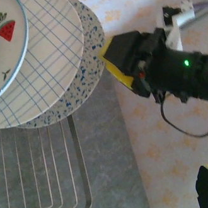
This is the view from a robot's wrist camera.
Quick check: fingertips to the large blue-plaid plate at (47, 55), along the approach axis, how far? Roughly is fine. Tell me briefly.
Looks like 299 mm.
Q: lateral offset of the large blue-plaid plate at (47, 55) from the end effector's fingertips. Roughly is fine. Answer in a sentence.
I'd say 54 mm to the left.
